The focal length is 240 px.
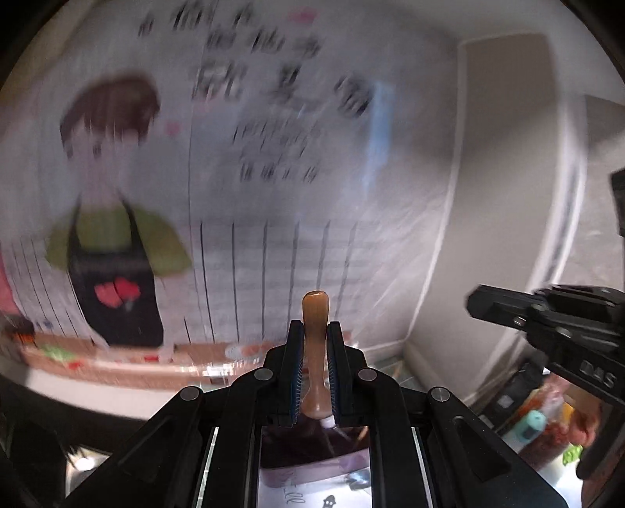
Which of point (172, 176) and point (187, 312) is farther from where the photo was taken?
point (187, 312)

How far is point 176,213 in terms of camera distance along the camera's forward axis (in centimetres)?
25.2

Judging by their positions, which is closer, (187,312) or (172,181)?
(172,181)

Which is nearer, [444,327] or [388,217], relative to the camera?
[388,217]

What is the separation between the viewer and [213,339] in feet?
1.14

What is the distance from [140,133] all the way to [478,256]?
0.50 m

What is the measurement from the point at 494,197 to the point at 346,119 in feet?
0.81

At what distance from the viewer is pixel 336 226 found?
326mm

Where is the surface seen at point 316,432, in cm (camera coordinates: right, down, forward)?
(0.4, 21.9, 25.7)

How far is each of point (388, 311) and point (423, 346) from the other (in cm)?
12.0

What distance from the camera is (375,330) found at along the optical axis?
44.6 centimetres

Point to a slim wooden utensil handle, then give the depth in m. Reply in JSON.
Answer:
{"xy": [315, 313], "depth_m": 0.115}

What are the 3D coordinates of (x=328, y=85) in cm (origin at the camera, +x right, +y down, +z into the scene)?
(1.9, -22.1, 23.7)

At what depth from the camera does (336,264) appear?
0.35 meters

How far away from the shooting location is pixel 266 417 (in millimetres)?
64

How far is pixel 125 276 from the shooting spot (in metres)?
0.26

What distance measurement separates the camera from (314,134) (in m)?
0.26

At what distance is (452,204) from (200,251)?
15.99 inches
